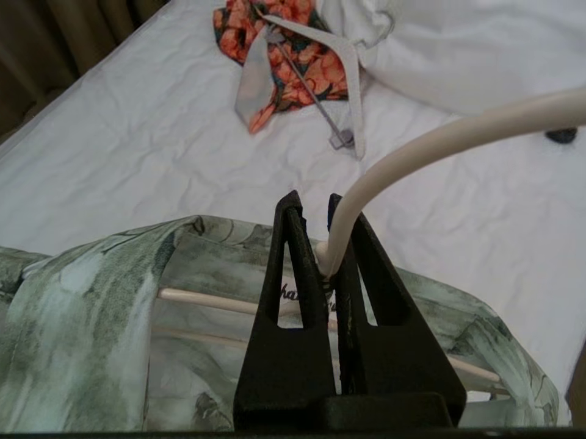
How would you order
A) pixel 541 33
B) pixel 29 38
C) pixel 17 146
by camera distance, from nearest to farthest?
1. pixel 541 33
2. pixel 17 146
3. pixel 29 38

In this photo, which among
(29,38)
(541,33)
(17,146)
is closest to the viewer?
(541,33)

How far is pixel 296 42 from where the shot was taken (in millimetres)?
937

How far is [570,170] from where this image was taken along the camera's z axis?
2.696 feet

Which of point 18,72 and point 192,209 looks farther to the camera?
point 18,72

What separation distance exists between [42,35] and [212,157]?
4.094 feet

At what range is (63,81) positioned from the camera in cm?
171.1

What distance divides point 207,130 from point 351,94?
0.324 meters

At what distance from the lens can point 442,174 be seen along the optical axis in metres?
0.816

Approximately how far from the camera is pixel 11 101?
1.574 m

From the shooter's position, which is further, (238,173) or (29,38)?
(29,38)

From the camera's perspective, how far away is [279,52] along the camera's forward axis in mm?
931

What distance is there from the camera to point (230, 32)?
3.065 feet

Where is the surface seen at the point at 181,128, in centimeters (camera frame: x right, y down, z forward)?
(-24.6, -20.1, 86.7)

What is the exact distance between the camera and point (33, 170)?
0.808 metres

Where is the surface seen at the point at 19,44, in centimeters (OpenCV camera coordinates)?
(-105.4, -67.3, 149.8)

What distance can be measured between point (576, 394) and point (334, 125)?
104.8 centimetres

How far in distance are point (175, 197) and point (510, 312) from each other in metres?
0.654

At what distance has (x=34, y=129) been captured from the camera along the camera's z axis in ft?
2.815

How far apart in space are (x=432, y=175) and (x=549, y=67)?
290mm

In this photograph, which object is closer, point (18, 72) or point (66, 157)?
point (66, 157)

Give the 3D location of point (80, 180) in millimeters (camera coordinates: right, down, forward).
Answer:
(-433, -79, 796)

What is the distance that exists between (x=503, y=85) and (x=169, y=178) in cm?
69.6
